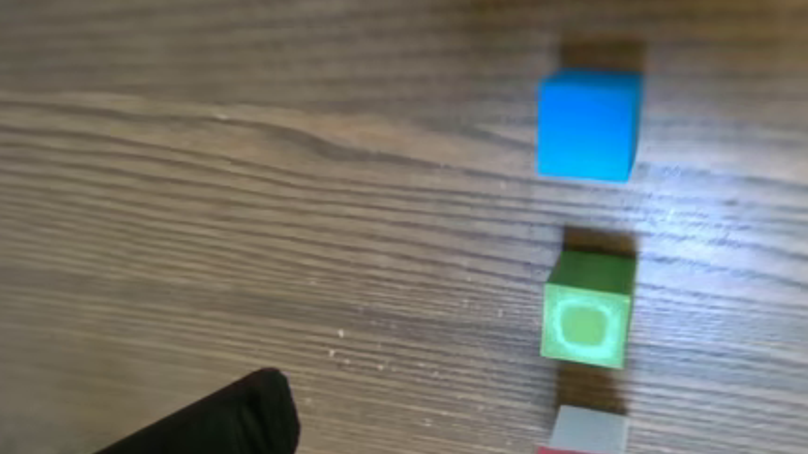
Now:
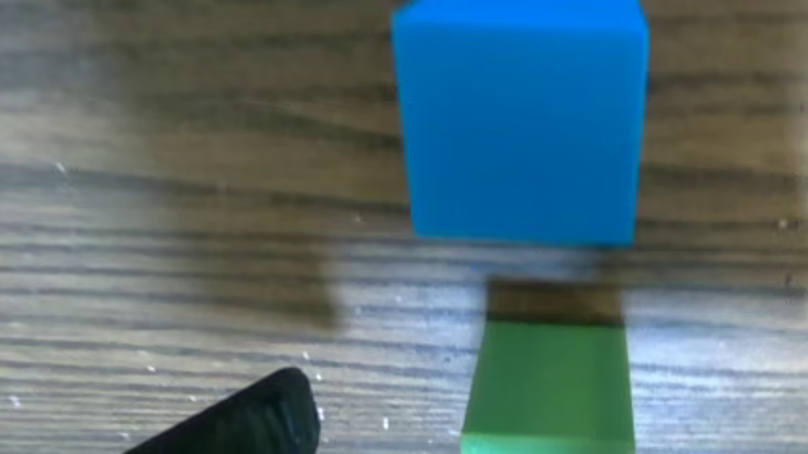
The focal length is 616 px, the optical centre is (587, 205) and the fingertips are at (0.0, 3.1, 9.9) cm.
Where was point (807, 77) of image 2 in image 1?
[726, 123]
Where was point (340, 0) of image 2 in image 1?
[512, 80]
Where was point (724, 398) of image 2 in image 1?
[695, 312]
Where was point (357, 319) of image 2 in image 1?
[495, 244]
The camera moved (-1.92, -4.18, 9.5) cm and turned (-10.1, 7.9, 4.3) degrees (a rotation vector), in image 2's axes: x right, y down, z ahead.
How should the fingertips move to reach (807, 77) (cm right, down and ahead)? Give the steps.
Same point in image 1: (726, 123)
Lens distortion: small
Corrected for the turn = (726, 123) rotated by (10.1, -7.9, -4.3) degrees = (632, 4)
Parallax in x = 632 - 807 = -175 px
Pixels from centre = 632 - 587 = 45 px
Depth = (focal length * move right - pixels from centre * move ahead) / parallax = (616 * (-1.92) - 45 * 9.5) / (-175) = (-1182.72 - 427.5) / (-175) = -1610.22 / (-175) = 9.2 cm
Right of the camera = (x - centre x) * depth / focal length = (807 - 587) * 9.2 / 616 = 3.3 cm
Down from the camera = (y - centre y) * depth / focal length = (77 - 205) * 9.2 / 616 = -1.9 cm
Offset = (right, down, depth) - fingertips = (3.3, -1.9, 9.2) - (0.0, 3.1, 9.9) = (3.3, -5.0, -0.7) cm
Would closing now pinch that exact spot? no
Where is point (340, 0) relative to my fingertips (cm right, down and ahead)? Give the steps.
Same point in image 1: (512, 80)
Lens distortion: small
Corrected for the turn = (512, 80) rotated by (10.1, -7.9, -4.3) degrees = (403, -34)
Parallax in x = 403 - 340 = 63 px
Pixels from centre = 403 - 587 = -184 px
Depth = (focal length * move right - pixels from centre * move ahead) / parallax = (616 * (-1.92) - (-184) * 9.5) / 63 = (-1182.72 - (-1748)) / 63 = 565.28 / 63 = 9.0 cm
Right of the camera = (x - centre x) * depth / focal length = (340 - 587) * 9.0 / 616 = -3.6 cm
Down from the camera = (y - centre y) * depth / focal length = (0 - 205) * 9.0 / 616 = -3.0 cm
Offset = (right, down, depth) - fingertips = (-3.6, -3.0, 9.0) - (0.0, 3.1, 9.9) = (-3.6, -6.1, -0.9) cm
Would closing now pinch that exact spot? no
